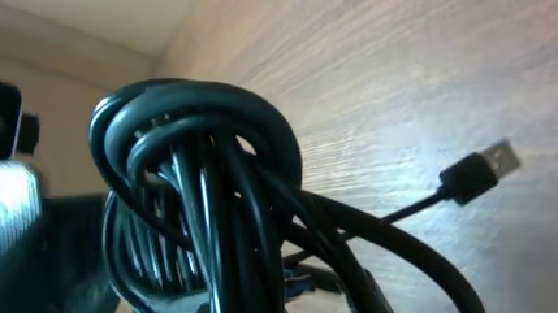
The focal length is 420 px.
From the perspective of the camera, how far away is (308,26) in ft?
1.332

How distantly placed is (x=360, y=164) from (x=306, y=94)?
0.353 feet

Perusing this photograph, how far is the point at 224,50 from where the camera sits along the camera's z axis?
0.590 metres

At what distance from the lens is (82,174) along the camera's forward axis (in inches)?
34.54

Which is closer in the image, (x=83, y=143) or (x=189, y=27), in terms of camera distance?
(x=189, y=27)

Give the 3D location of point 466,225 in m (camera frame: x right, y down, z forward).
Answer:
(0.096, 0.036, 0.223)

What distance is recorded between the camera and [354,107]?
1.054 ft

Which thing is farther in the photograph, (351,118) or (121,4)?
(121,4)

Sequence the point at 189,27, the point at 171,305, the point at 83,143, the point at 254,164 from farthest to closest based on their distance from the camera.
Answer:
1. the point at 83,143
2. the point at 189,27
3. the point at 171,305
4. the point at 254,164

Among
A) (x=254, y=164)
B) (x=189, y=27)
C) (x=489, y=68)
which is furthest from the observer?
(x=189, y=27)

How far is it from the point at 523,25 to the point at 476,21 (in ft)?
0.095

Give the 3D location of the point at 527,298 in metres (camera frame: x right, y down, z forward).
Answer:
(0.109, 0.062, 0.190)

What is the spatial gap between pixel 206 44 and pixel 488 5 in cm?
49.1

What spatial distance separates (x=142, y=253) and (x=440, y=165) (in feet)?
0.595

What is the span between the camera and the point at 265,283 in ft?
0.257

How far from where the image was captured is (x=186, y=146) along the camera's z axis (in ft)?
0.288

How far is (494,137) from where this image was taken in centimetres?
22.1

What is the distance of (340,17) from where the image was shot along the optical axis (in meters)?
0.364

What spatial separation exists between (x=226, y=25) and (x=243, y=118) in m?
0.555

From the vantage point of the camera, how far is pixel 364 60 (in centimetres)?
32.4

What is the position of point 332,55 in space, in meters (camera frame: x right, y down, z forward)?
(0.044, -0.085, 0.363)

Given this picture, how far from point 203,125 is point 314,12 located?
0.347 meters

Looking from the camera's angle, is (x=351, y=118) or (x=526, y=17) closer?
(x=526, y=17)
